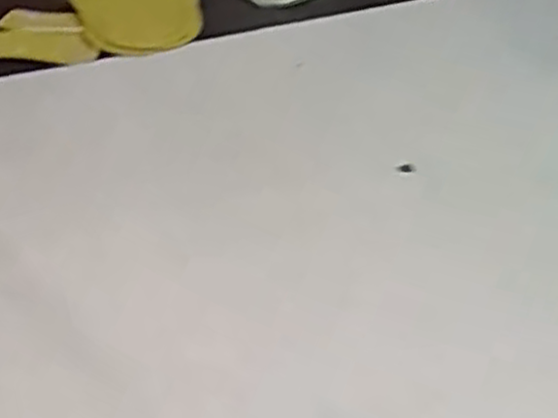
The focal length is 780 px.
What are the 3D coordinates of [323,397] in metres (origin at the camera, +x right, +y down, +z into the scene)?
(0.019, 0.082, 0.342)

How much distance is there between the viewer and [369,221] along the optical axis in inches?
17.71

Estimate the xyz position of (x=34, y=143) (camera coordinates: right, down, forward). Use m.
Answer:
(-0.156, -0.042, 0.483)

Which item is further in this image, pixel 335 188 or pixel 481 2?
pixel 481 2

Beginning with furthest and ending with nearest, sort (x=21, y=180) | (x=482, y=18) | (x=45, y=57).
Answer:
(x=482, y=18)
(x=45, y=57)
(x=21, y=180)

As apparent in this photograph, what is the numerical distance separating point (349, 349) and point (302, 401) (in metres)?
0.037

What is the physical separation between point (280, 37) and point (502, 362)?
351 millimetres

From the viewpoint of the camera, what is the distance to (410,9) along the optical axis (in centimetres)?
66.3

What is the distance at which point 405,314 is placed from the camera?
379 mm

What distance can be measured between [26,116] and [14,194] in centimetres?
7.7

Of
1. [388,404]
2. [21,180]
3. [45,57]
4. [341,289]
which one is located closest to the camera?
[388,404]

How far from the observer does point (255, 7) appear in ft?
2.153

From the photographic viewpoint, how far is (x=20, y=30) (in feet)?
1.948

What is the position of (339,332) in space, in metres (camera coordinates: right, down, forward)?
(0.028, 0.058, 0.371)

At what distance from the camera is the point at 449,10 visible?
2.207 feet

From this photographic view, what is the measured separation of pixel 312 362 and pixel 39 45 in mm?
358

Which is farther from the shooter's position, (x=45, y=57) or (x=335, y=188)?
(x=45, y=57)

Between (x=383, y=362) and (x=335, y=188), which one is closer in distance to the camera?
(x=383, y=362)

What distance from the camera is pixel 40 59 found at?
22.41 inches

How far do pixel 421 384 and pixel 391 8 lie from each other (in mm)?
401

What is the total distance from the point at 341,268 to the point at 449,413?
0.099 metres

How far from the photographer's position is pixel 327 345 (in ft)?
1.195

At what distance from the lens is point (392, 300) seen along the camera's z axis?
0.388 meters
